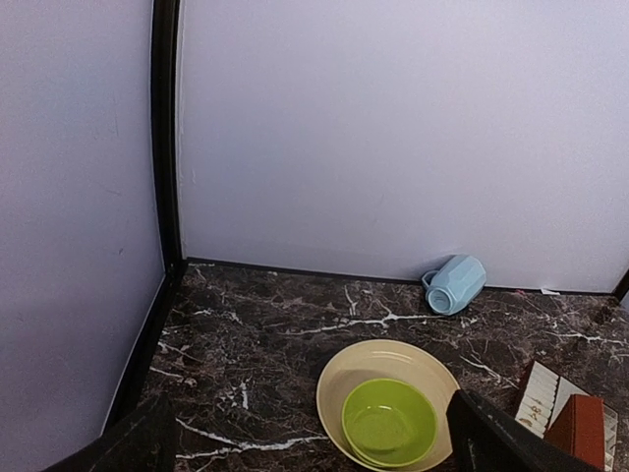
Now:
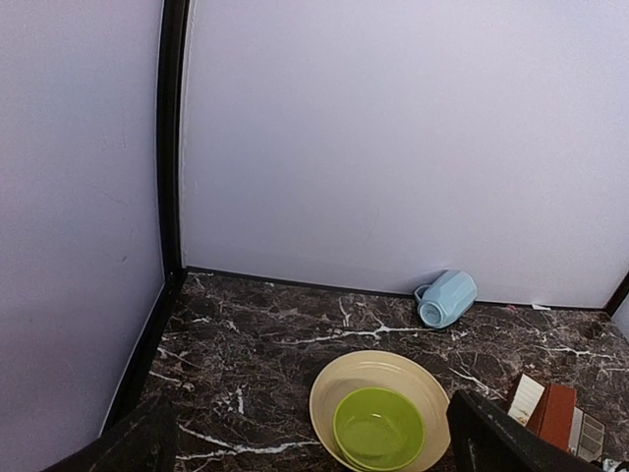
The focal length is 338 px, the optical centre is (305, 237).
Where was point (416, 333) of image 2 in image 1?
[424, 321]
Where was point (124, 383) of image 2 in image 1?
[125, 379]
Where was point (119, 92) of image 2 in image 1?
[109, 78]
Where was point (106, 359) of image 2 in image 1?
[105, 356]
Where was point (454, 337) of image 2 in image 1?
[464, 324]
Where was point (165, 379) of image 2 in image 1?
[166, 374]
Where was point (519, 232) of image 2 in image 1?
[528, 215]
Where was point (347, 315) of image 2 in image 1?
[353, 303]
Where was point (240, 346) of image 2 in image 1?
[243, 338]
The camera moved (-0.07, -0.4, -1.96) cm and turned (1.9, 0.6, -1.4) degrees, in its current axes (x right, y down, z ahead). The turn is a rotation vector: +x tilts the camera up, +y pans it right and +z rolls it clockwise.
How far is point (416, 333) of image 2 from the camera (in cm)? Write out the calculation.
Same point in image 1: (424, 321)
Lens distortion: too large to triangulate
Depth ≈ 55.4 cm
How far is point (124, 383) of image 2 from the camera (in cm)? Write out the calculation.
Same point in image 1: (125, 379)
Lens distortion: too large to triangulate
Depth ≈ 41.6 cm
